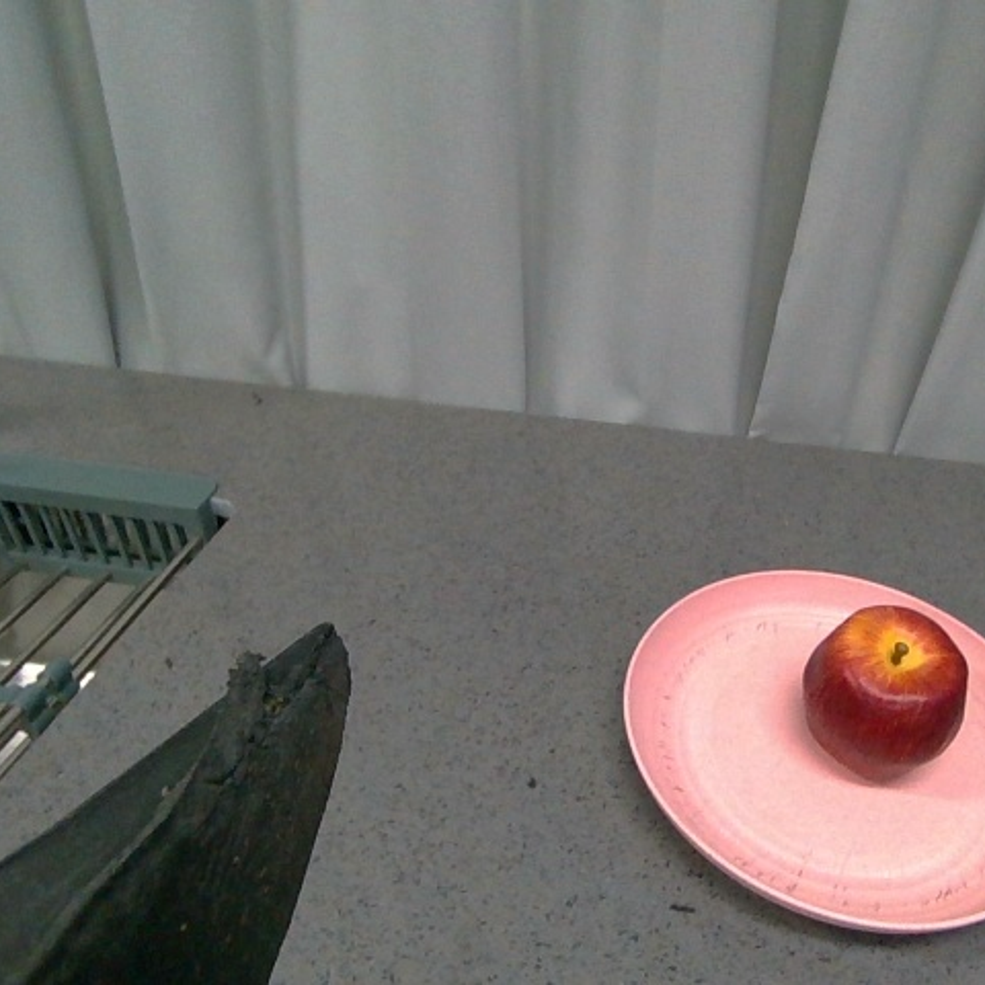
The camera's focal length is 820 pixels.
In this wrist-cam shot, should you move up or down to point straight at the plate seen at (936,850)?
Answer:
Down.
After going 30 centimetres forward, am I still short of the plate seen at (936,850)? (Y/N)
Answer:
N.
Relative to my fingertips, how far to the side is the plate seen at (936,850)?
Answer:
15 centimetres to the right.
